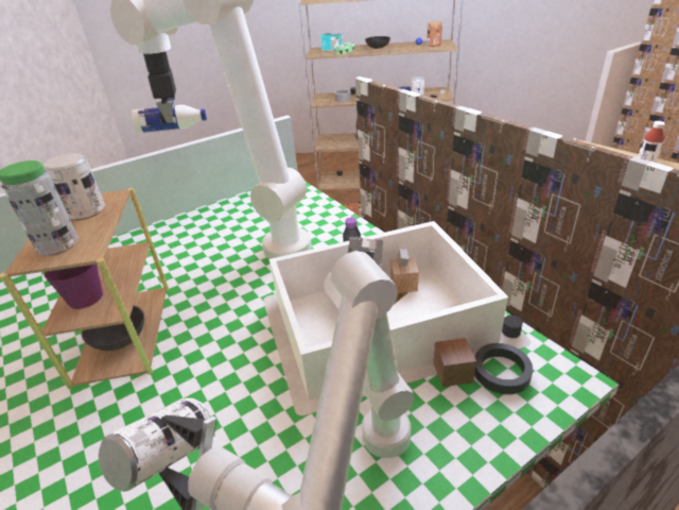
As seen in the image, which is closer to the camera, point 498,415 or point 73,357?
point 498,415

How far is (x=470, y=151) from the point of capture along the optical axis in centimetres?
132.4

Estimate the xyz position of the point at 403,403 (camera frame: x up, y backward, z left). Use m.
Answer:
(-0.221, -0.691, -0.096)

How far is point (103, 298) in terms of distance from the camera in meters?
0.92

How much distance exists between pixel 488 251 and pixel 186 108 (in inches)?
37.39

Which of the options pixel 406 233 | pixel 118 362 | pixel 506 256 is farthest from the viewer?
pixel 506 256

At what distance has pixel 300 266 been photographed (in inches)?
41.12

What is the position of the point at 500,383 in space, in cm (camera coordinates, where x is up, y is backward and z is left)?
(-22.8, -82.7, -28.7)

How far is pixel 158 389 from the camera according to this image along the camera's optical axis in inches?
35.39

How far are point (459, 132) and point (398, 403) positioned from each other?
2.952ft

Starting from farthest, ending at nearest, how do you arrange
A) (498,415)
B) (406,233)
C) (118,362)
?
1. (406,233)
2. (118,362)
3. (498,415)

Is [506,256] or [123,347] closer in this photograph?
[123,347]

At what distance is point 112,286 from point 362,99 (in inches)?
45.43

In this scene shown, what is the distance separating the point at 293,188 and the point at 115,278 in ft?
1.48

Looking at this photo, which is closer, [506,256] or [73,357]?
[73,357]

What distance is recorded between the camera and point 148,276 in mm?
1209

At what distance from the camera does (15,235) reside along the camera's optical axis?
4.068ft

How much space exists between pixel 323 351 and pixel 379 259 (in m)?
0.22

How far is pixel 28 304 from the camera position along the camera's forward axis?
45.13 inches

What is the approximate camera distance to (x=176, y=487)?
54.9 centimetres

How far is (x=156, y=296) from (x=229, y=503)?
0.74 meters

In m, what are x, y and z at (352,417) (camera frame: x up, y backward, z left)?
(-0.175, -0.503, -0.014)

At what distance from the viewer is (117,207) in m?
0.93
